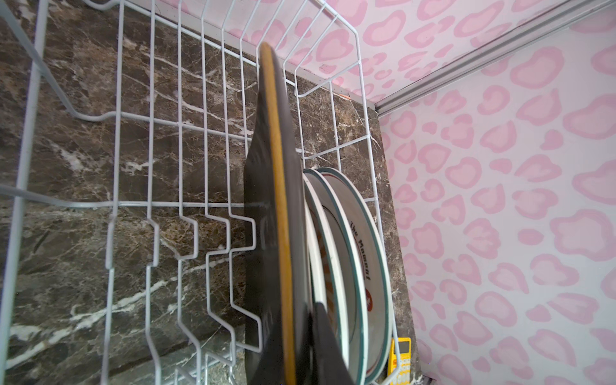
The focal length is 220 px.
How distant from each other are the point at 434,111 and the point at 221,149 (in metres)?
0.562

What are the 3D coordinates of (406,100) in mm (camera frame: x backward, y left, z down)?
(-600, -297, -237)

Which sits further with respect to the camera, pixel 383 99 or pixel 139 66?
pixel 383 99

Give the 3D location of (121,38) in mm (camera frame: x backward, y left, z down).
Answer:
(-225, 186, -151)

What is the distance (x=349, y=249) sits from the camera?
133mm

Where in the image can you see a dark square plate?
(266,200)

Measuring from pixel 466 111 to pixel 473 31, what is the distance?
160 millimetres

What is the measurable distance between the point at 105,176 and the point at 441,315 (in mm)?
749

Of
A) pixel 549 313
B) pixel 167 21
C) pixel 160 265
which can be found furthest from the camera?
pixel 549 313

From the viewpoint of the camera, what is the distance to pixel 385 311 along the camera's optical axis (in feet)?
0.472

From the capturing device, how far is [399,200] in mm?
644

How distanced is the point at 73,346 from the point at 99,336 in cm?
1.6

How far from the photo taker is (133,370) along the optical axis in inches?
7.53

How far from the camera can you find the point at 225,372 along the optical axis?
240mm

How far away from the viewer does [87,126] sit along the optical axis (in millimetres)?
198

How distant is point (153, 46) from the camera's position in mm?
242

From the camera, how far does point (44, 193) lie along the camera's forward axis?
17.4 cm

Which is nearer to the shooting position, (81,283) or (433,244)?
(81,283)
